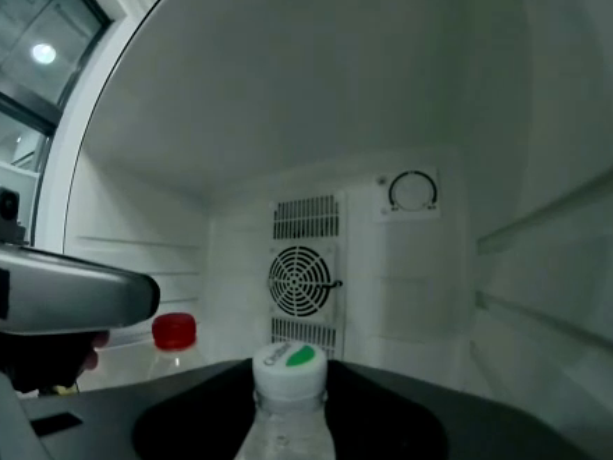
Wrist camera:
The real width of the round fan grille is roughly 8.2 centimeters.
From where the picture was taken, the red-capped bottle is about 12.6 centimeters away.
